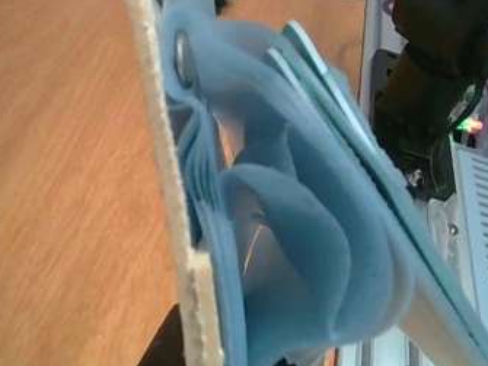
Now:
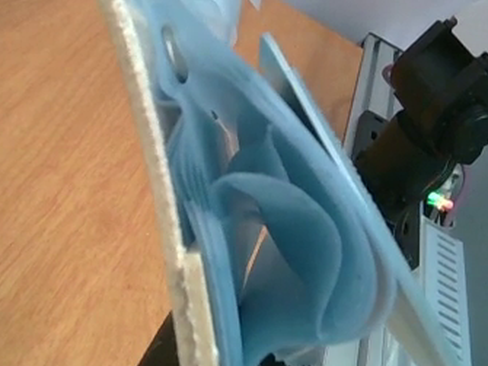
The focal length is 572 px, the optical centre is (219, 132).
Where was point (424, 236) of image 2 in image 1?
[458, 162]
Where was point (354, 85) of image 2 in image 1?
[362, 26]
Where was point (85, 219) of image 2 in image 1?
[115, 212]
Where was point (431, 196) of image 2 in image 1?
[460, 123]
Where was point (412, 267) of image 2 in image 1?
[450, 195]
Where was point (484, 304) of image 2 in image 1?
out of view
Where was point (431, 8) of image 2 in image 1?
out of view
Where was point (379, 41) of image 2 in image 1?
out of view
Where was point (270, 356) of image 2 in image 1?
on the gripper
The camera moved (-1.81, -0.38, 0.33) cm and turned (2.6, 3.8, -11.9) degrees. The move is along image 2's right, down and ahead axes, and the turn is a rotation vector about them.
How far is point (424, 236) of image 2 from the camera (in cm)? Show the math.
In image 1: (458, 162)
Lens distortion: small
Without the rotation = (458, 162) rotated by (-2.6, -3.8, 11.9) degrees = (402, 231)
Shift in x = 402 - 424 = -22 px
Pixels from centre = 402 - 219 = 183 px
Depth = (focal length * move right - pixels from centre * move ahead) / shift = (572 * (-1.81) - 183 * 0.33) / (-22) = (-1035.32 - 60.39) / (-22) = -1095.71 / (-22) = 49.8 cm
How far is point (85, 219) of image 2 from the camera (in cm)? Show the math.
In image 1: (115, 212)
Lens distortion: small
Without the rotation = (115, 212) rotated by (-2.6, -3.8, 11.9) degrees = (57, 212)
Shift in x = 57 - 85 = -28 px
Pixels from centre = 57 - 219 = -162 px
Depth = (focal length * move right - pixels from centre * move ahead) / shift = (572 * (-1.81) - (-162) * 0.33) / (-28) = (-1035.32 - (-53.46)) / (-28) = -981.86 / (-28) = 35.1 cm
